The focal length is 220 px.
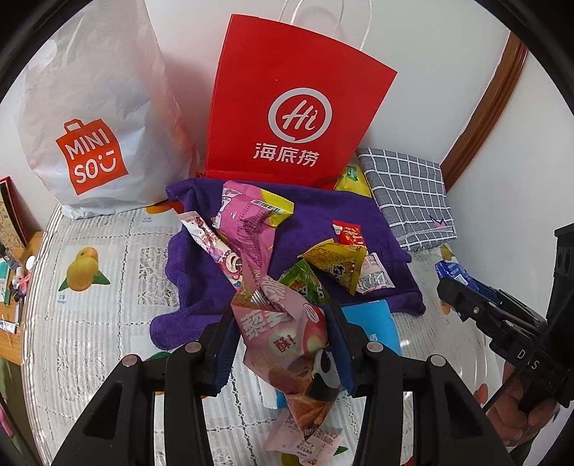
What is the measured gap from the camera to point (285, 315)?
8.8 centimetres

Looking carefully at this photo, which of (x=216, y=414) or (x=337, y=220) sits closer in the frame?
(x=216, y=414)

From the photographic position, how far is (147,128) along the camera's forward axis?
0.18 m

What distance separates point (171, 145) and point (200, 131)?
0.13 m

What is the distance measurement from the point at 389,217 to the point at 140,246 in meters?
0.41

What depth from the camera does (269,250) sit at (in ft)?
0.90

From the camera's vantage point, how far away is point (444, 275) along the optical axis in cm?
13.7

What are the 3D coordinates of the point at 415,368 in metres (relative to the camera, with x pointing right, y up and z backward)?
(0.050, -0.045, -0.064)

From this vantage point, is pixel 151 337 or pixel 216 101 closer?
pixel 151 337

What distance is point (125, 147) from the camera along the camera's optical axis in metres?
0.18

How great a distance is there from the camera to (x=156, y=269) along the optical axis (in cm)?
23.5

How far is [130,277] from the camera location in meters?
0.22

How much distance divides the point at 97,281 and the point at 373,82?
1.429ft

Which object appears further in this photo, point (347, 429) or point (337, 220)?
point (337, 220)

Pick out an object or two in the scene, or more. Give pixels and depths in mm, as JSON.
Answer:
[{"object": "red paper bag", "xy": [294, 108], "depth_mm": 233}, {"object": "green packet", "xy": [305, 283], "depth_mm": 224}, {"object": "yellow packet", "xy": [337, 262], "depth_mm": 273}, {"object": "pink-and-yellow bag", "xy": [251, 215], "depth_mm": 237}, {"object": "purple towel", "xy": [316, 215], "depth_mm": 364}, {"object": "red packet", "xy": [348, 233], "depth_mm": 333}]

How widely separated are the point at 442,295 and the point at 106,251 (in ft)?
1.20

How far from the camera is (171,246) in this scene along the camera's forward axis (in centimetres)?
23.0

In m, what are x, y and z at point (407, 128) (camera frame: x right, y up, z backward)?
(0.308, 0.301, -0.423)
